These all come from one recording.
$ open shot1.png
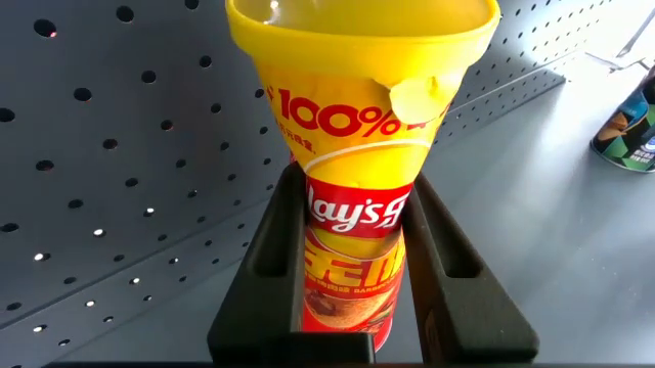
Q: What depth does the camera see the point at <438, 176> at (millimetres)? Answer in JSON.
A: {"value_mm": 327}
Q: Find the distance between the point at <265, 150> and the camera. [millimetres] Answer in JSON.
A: {"value_mm": 234}
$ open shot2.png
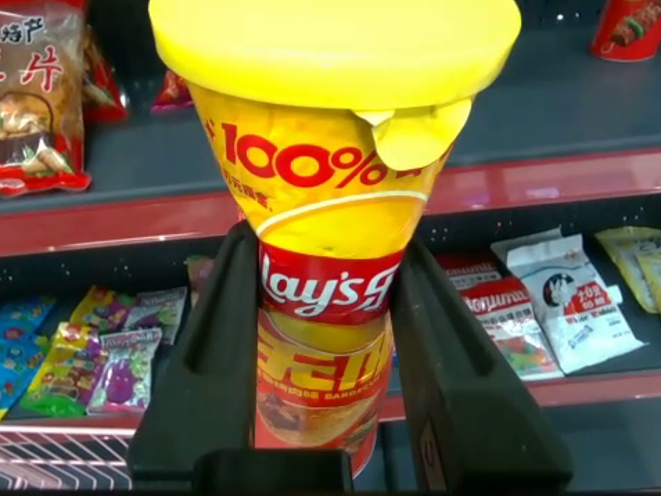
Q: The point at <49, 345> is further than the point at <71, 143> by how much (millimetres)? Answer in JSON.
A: {"value_mm": 351}
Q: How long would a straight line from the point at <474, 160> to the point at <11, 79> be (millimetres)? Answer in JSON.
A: {"value_mm": 451}
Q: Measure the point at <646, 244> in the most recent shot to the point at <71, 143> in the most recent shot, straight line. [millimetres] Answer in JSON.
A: {"value_mm": 962}
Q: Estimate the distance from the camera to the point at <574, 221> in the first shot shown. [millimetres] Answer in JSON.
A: {"value_mm": 291}
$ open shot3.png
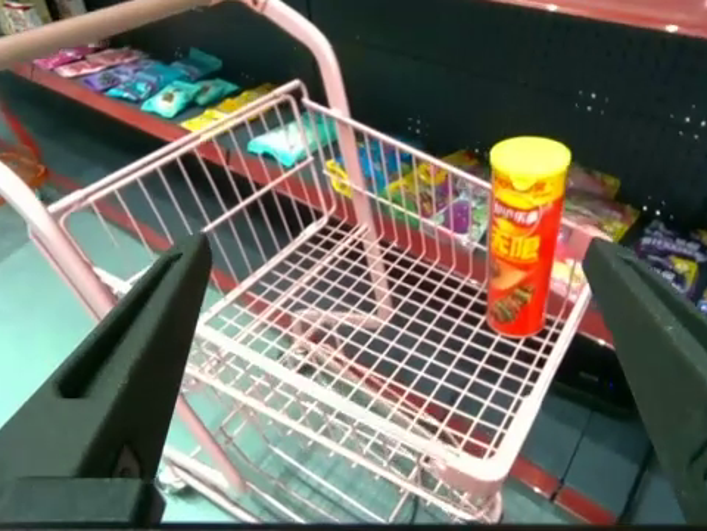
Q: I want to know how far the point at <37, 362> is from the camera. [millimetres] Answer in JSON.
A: {"value_mm": 1388}
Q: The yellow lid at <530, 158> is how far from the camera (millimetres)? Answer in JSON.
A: {"value_mm": 431}
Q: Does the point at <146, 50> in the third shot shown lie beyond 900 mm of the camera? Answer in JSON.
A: {"value": true}
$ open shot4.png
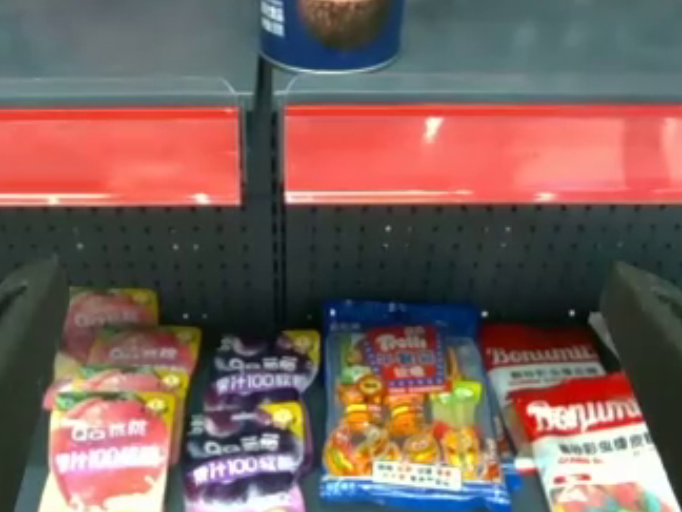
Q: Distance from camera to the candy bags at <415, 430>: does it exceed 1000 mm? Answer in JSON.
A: {"value": false}
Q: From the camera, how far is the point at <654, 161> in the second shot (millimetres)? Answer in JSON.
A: {"value_mm": 419}
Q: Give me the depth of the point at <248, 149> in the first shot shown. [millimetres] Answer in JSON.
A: {"value_mm": 226}
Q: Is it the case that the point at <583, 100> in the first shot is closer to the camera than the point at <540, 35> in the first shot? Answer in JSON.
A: {"value": false}
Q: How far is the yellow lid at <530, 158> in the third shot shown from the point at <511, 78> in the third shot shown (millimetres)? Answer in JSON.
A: {"value_mm": 516}
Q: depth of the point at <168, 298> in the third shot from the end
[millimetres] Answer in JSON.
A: {"value_mm": 836}
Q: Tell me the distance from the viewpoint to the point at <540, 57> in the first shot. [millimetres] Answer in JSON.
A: {"value_mm": 383}
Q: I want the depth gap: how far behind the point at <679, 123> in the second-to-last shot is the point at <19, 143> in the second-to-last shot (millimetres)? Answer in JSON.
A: {"value_mm": 1394}
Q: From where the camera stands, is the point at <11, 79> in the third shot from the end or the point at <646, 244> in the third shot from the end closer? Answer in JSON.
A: {"value": "point at <11, 79> in the third shot from the end"}
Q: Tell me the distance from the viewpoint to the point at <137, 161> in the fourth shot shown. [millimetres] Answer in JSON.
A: {"value_mm": 281}
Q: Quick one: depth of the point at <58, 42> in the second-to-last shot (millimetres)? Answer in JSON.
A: {"value_mm": 466}
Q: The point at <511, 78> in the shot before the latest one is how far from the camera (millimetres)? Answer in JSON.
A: {"value_mm": 867}
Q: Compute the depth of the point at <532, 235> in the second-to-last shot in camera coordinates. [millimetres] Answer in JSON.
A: {"value_mm": 446}
